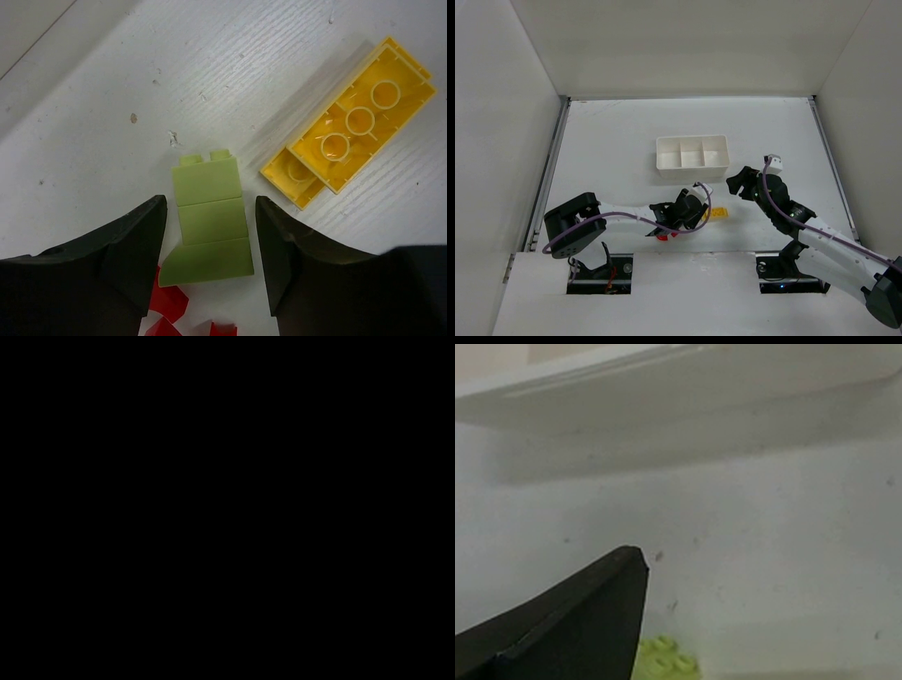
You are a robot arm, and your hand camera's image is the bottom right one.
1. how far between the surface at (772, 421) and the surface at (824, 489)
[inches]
1.7 in
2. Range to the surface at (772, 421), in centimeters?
29.8 cm
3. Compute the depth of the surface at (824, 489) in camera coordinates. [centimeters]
27.6 cm
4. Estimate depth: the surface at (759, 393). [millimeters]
285 mm
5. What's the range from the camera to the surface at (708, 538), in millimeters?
315 mm
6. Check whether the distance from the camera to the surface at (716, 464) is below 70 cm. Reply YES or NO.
YES
